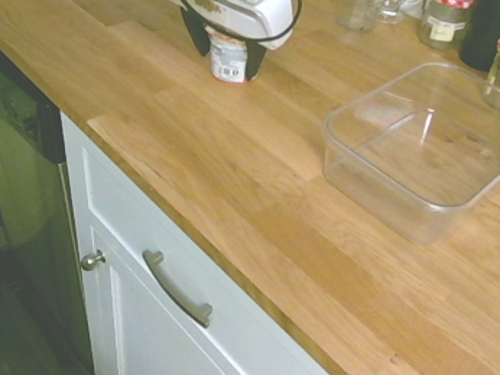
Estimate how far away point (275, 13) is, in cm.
64.9
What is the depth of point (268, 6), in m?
0.640
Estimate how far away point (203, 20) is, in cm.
78.1
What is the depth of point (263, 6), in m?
0.637
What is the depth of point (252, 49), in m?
0.731
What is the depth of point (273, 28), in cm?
65.7
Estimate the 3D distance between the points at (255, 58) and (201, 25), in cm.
9.7
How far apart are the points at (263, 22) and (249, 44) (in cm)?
7.4
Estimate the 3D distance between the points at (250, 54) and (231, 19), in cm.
6.0
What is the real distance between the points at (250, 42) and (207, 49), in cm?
12.0
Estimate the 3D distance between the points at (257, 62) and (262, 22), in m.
0.108
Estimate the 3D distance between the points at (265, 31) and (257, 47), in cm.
5.7
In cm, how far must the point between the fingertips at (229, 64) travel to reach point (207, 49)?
4.0
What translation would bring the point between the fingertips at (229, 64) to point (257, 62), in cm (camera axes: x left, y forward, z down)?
-4.1, -5.0, 0.3
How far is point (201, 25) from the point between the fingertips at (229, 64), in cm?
7.0
